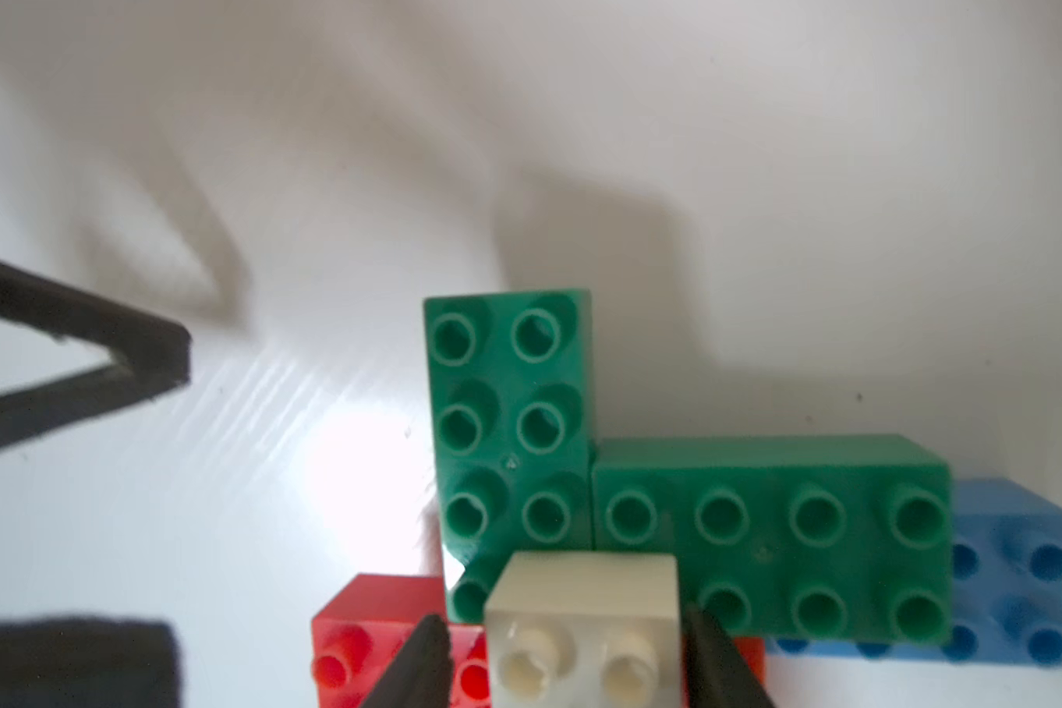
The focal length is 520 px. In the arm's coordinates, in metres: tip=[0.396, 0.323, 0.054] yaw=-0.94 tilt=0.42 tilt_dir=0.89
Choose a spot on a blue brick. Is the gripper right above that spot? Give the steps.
Blue brick: pixel (1007, 572)
Spot straight below the gripper: (553, 654)
Offset right in the image ≈ 0.091 m
Offset up in the image ≈ 0.009 m
Image right, in the arm's axes = (cos(yaw), sin(yaw)) = (cos(-0.94), sin(-0.94)) = (0.590, -0.808)
Image up, in the arm's axes = (-sin(yaw), cos(yaw)) = (0.808, 0.590)
Move = offset right × image right + offset up × image up = 0.091 × (0.590, -0.808) + 0.009 × (0.808, 0.590) = (0.061, -0.068) m
New position = tip + move = (0.396, 0.323) + (0.061, -0.068) = (0.457, 0.255) m
Distance to move = √(0.061² + (-0.068)²) = 0.091 m
Lined up (within 0.02 m)? 0.091 ≥ 0.02, so no
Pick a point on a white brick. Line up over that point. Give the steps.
White brick: pixel (581, 670)
Spot straight below the gripper: (553, 654)
Offset right in the image ≈ 0.006 m
Offset up in the image ≈ 0.006 m (measured parallel to the ground, though from here the point appears below the landing spot)
Image right, in the arm's axes = (cos(yaw), sin(yaw)) = (cos(-0.94), sin(-0.94)) = (0.590, -0.808)
Image up, in the arm's axes = (-sin(yaw), cos(yaw)) = (0.808, 0.590)
Move = offset right × image right + offset up × image up = 0.006 × (0.590, -0.808) + 0.006 × (0.808, 0.590) = (0.008, -0.001) m
New position = tip + move = (0.396, 0.323) + (0.008, -0.001) = (0.404, 0.322) m
Distance to move = √(0.008² + (-0.001)²) = 0.008 m
Lined up before moving (within 0.02 m)? 0.008 < 0.02, so yes
